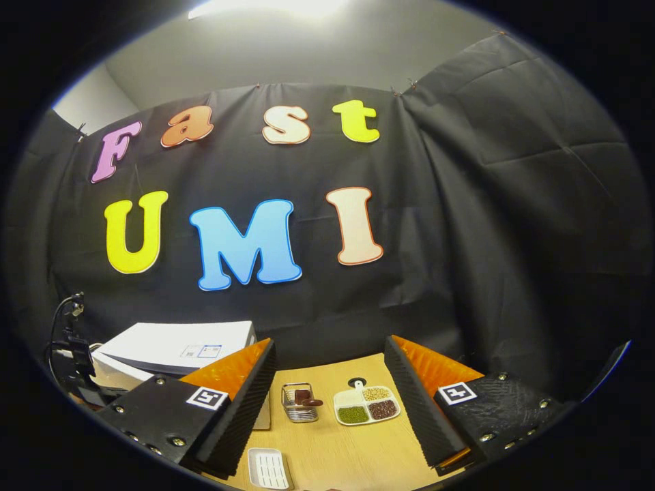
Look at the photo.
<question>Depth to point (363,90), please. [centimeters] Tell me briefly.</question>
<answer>Approximately 79.8 centimetres.</answer>
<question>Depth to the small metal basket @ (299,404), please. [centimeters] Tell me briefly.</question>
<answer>Approximately 35.1 centimetres.</answer>
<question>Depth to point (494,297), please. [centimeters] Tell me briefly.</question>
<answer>Approximately 53.2 centimetres.</answer>
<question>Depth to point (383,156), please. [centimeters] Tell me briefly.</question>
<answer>Approximately 77.1 centimetres.</answer>
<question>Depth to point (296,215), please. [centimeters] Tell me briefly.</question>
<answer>Approximately 69.4 centimetres.</answer>
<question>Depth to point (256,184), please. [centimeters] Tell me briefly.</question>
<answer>Approximately 66.5 centimetres.</answer>
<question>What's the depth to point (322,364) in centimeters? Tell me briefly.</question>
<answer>Looks like 63.6 centimetres.</answer>
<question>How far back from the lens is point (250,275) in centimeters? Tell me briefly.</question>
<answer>Its depth is about 64.1 centimetres.</answer>
